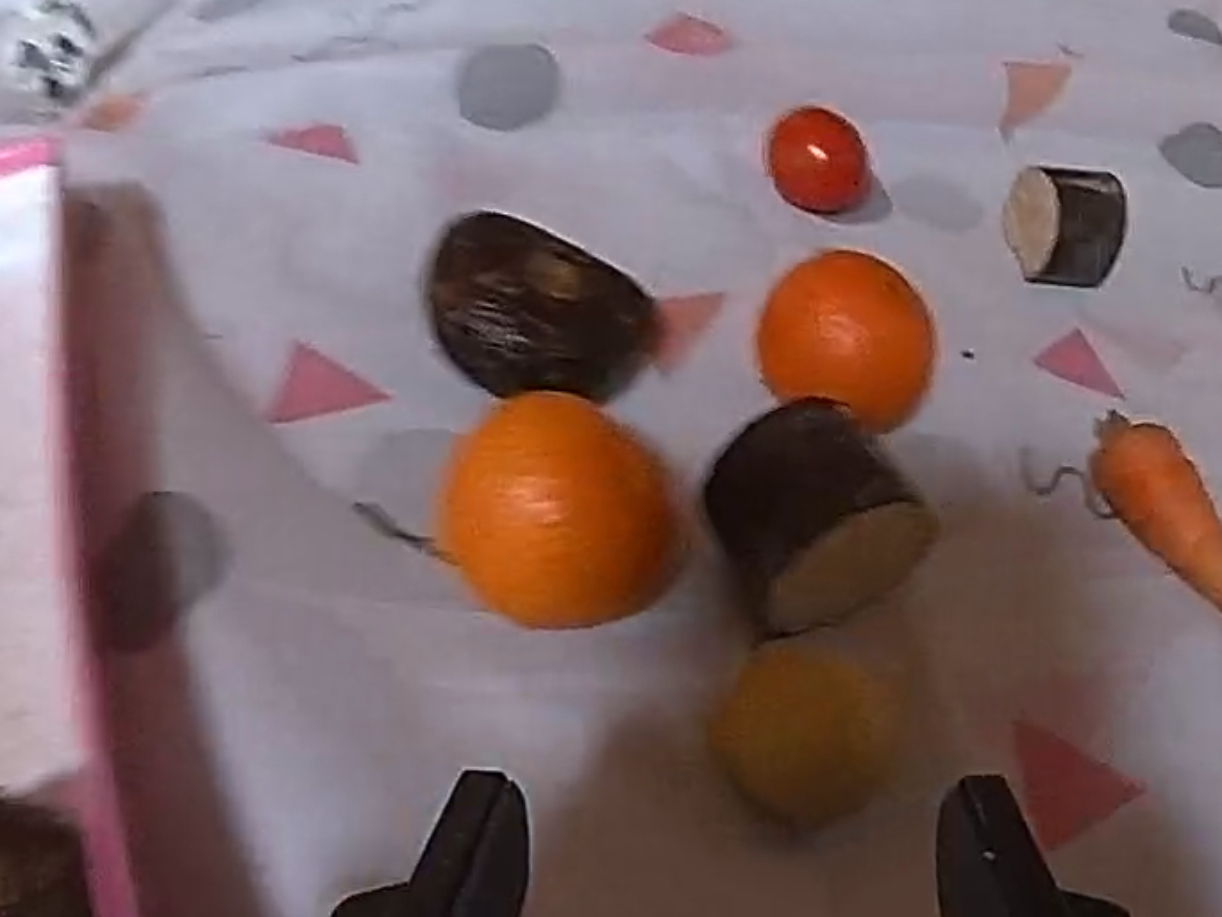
Q1. Keeping the camera still, which direction would the small yellow fruit @ (801, 733) have to move to be centred left-to-right in the image? Answer left or right.
A1. left

Q2. Hey, quick question: would the small yellow fruit @ (801, 733) be too wide for the gripper if the fingers open to 0.5in? (yes/no)
A2. yes

